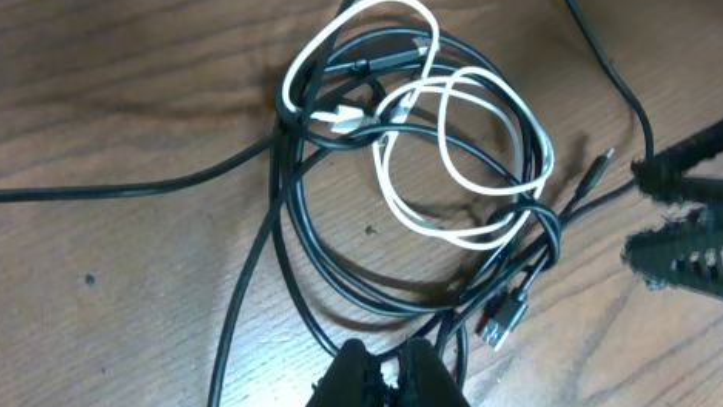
Q1. Need the farther of the surface at (659, 350) and the surface at (82, 188) from the camera.
A1. The surface at (659, 350).

Q2. Of the surface at (356, 367) and the surface at (59, 299), which is a longer way from the camera?
A2. The surface at (59, 299).

Q3. Which is nearer to us in this shot, the surface at (144, 181) or the surface at (591, 296)?
A3. The surface at (144, 181).

Q4. Give an estimate of the distance between the surface at (591, 296) and the surface at (659, 350). Report lengths in mm.
A4. 63 mm.

Q5. Along the viewing direction, how far away is the surface at (480, 139) (mm)?
A5. 281 mm.

